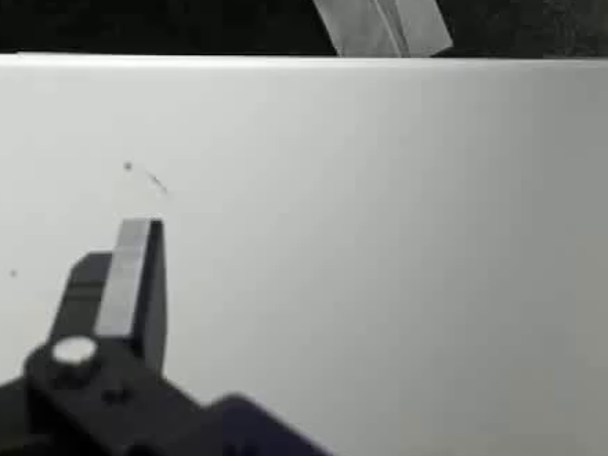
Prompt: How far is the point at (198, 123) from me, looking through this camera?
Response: 33.6 cm

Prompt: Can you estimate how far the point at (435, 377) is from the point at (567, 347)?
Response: 5.1 cm

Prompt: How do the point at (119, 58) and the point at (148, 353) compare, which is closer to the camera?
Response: the point at (148, 353)

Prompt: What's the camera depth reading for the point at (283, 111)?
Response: 34.2 cm

